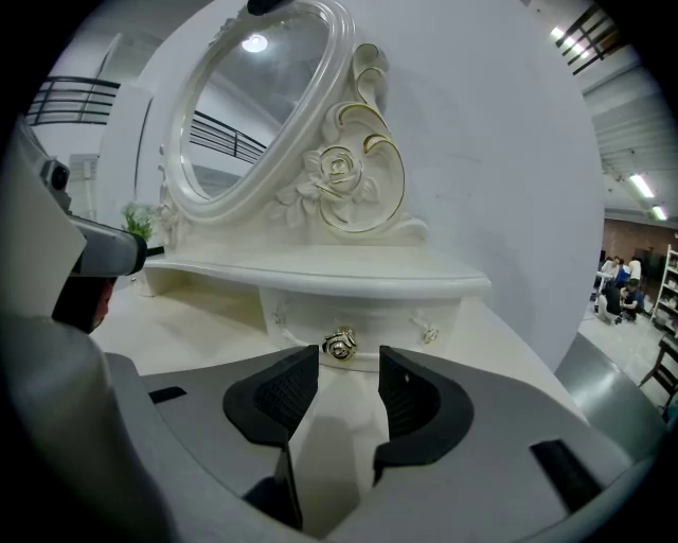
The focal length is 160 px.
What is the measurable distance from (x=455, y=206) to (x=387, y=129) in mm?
129

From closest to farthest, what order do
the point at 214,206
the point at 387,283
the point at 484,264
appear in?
the point at 387,283 → the point at 484,264 → the point at 214,206

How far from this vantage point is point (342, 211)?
0.635ft

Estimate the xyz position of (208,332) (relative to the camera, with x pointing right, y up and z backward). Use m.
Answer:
(-0.178, -0.081, -0.164)

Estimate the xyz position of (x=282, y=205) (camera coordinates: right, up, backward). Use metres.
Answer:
(-0.091, 0.095, -0.216)

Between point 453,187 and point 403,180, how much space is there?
0.237 ft

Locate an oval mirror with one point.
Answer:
(248, 106)

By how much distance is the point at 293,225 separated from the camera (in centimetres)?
22.1

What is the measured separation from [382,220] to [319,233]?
86 mm

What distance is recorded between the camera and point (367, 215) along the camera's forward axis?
18.9 cm

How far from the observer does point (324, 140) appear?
0.178m

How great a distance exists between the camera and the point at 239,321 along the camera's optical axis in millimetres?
190

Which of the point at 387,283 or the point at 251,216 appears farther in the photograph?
the point at 251,216

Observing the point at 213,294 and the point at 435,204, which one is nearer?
the point at 435,204

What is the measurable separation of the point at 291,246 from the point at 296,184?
8.9cm

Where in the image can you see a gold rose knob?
(341, 343)

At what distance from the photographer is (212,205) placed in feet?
0.755

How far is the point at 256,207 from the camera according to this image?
0.727 ft

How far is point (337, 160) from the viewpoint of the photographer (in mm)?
171
